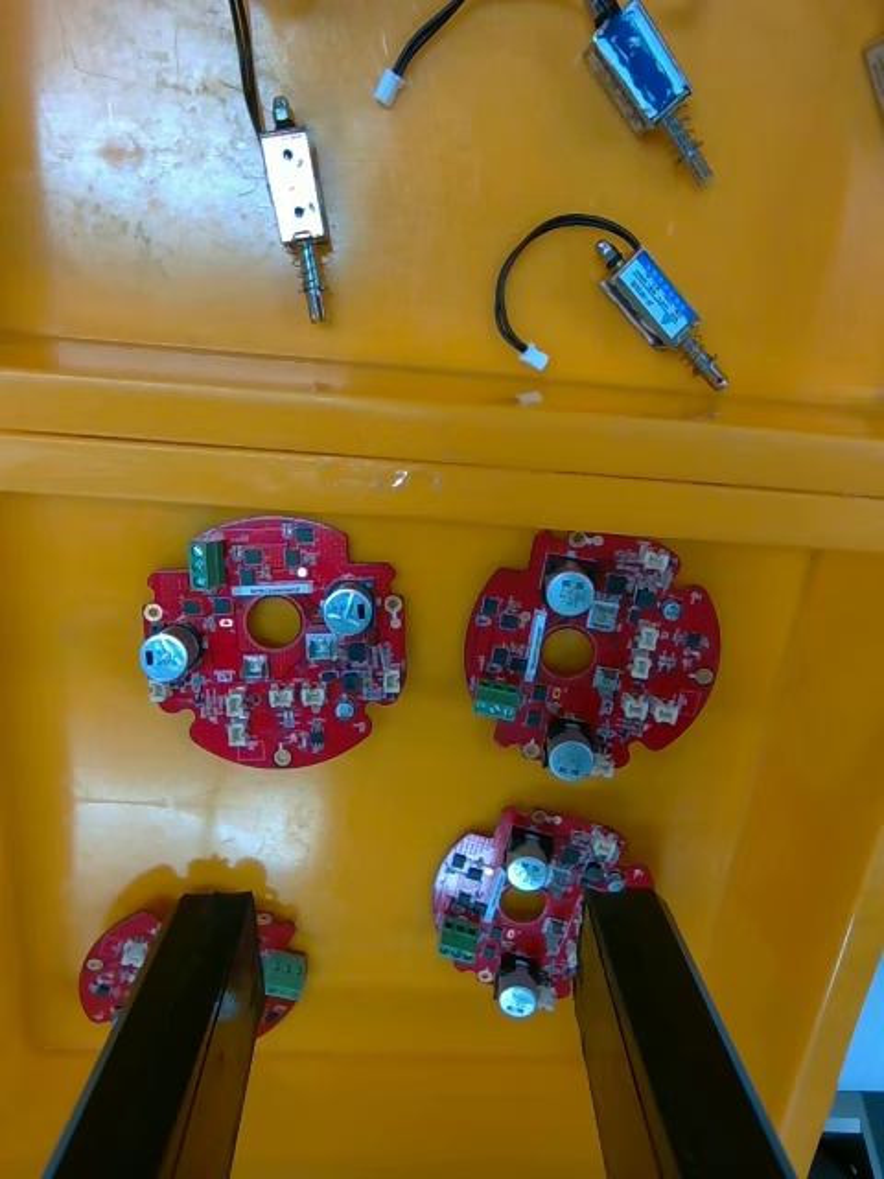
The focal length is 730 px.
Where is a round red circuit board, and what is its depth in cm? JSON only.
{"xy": [470, 898], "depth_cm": 30.0}
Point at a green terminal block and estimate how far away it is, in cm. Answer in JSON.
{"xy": [498, 702], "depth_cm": 26.0}
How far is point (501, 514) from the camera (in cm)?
18.9
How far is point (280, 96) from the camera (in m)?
0.207
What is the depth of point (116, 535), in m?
0.252
